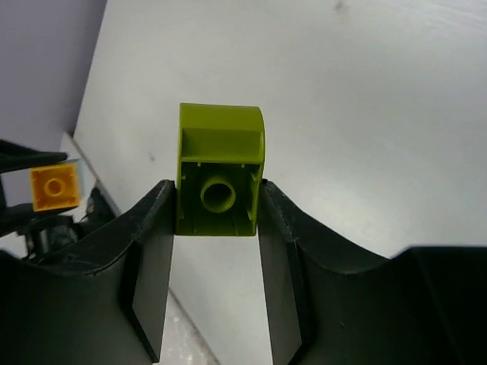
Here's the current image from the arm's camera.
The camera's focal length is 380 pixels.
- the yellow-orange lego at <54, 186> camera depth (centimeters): 28.1
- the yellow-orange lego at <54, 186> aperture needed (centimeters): 3.3
